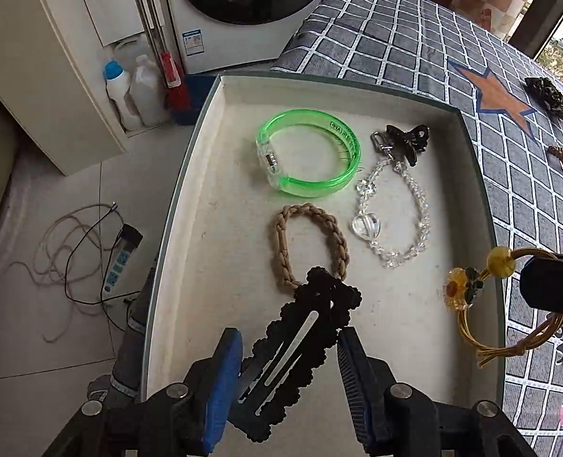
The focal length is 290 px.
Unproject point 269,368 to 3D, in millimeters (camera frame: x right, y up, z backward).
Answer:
(-5, -59, -114)

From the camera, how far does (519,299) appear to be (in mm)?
180

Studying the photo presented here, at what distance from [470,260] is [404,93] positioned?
14.7 cm

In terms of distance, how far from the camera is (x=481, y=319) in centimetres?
15.9

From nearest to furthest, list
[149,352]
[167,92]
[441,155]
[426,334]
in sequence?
[149,352]
[426,334]
[441,155]
[167,92]

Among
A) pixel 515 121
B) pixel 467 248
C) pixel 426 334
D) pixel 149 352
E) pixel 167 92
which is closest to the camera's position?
pixel 149 352

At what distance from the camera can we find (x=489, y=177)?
22.7 centimetres

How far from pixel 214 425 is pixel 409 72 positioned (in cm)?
36.5

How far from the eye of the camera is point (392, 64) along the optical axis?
29.0 cm

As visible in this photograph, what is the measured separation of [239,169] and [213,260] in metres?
0.072

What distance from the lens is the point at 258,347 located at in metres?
0.120

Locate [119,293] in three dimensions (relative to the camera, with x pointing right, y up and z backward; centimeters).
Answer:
(-45.0, -16.8, -70.6)

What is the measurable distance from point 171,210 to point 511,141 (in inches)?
13.96

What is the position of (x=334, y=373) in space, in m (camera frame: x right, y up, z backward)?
(0.032, -0.085, -0.156)

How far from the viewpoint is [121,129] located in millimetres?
896

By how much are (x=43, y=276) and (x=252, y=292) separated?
951 millimetres

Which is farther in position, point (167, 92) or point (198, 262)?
point (167, 92)

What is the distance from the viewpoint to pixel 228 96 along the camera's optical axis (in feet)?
0.771

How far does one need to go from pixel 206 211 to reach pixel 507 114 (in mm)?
374

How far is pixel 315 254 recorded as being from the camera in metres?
0.186

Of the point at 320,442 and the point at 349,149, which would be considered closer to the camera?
the point at 320,442

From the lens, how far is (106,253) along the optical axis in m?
0.768

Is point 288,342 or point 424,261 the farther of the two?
point 424,261
